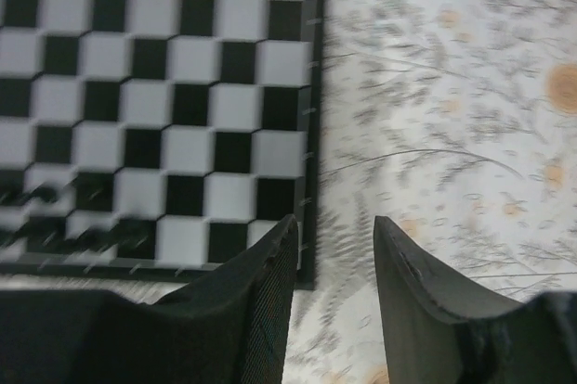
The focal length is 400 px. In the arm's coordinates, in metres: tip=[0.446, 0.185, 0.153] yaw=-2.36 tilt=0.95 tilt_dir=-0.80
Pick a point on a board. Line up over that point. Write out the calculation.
Board: pixel (130, 106)
Going straight down, the gripper lands at: (336, 215)
Error right in the picture ≈ -0.145 m
Error up in the picture ≈ 0.077 m
Picture right, in the arm's axes = (cos(yaw), sin(yaw)) = (cos(-2.36), sin(-2.36)) = (-0.710, -0.704)
Picture up, in the arm's axes = (-sin(yaw), cos(yaw)) = (0.704, -0.710)
Move = error right * picture right + error up * picture up = -0.145 * (-0.710, -0.704) + 0.077 * (0.704, -0.710) = (0.157, 0.047) m
Target = tip + move = (0.446, 0.185) + (0.157, 0.047) = (0.603, 0.232) m
Length of the move = sqrt(0.157^2 + 0.047^2) = 0.164 m
Lined up to begin with (within 0.02 m)? 0.164 >= 0.02, so no
